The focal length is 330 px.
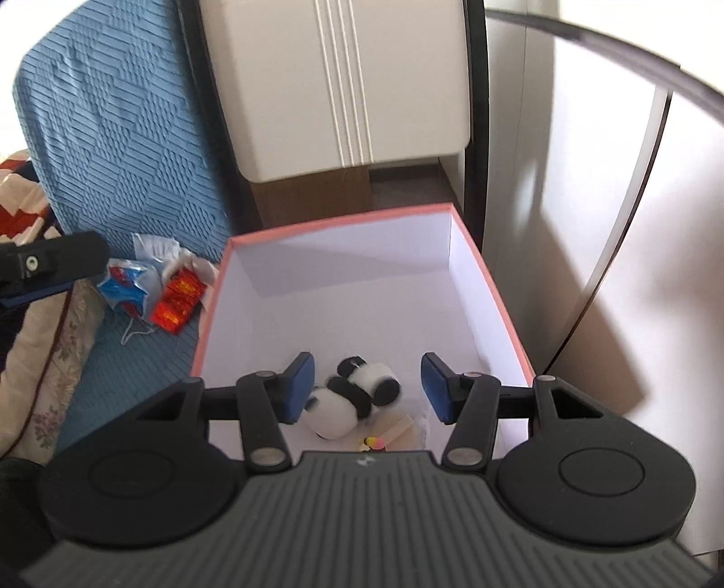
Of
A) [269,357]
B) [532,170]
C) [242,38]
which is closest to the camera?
[242,38]

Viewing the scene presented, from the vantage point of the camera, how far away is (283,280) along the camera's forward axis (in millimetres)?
466

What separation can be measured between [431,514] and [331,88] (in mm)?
381

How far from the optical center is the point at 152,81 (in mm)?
289

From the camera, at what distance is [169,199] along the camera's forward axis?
39.9 cm

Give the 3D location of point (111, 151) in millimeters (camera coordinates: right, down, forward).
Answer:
(-350, -173, 343)

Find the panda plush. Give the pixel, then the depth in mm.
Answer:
[351,397], 317 mm

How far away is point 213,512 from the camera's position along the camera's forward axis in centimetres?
4.0

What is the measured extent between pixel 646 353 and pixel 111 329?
30.45 inches

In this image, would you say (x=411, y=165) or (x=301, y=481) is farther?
(x=411, y=165)

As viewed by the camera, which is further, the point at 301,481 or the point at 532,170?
the point at 532,170

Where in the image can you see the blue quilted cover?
(113,135)

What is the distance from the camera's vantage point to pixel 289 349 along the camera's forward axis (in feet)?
1.407

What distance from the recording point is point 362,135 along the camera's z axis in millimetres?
370

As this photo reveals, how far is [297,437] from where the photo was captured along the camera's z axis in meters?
0.337

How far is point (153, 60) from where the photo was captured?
0.270 metres

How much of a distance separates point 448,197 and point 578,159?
80.5 cm

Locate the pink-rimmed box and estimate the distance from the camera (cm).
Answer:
[493,289], 31.9 cm

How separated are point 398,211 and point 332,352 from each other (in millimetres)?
195

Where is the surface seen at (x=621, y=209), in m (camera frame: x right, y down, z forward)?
(0.264, -0.071, 0.276)

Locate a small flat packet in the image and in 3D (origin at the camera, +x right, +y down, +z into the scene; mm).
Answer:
(398, 431), at (31, 153, 313)
